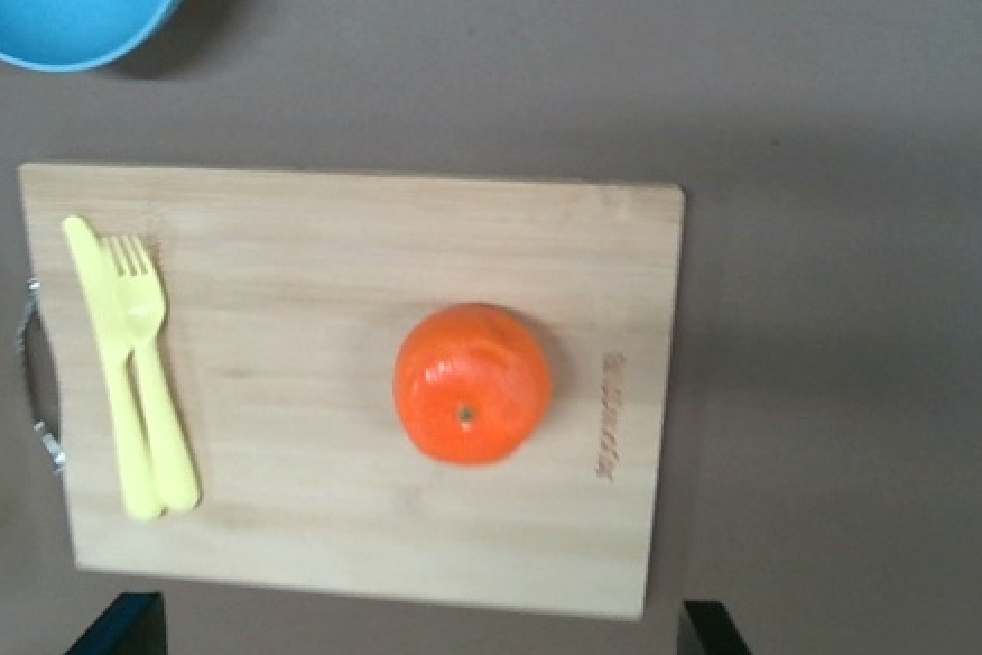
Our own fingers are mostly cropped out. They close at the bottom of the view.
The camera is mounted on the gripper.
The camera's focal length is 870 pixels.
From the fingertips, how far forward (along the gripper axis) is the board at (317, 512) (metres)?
Estimated 0.312 metres.
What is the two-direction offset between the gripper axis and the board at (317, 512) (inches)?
It's 3.1 inches to the left and 2.9 inches down.
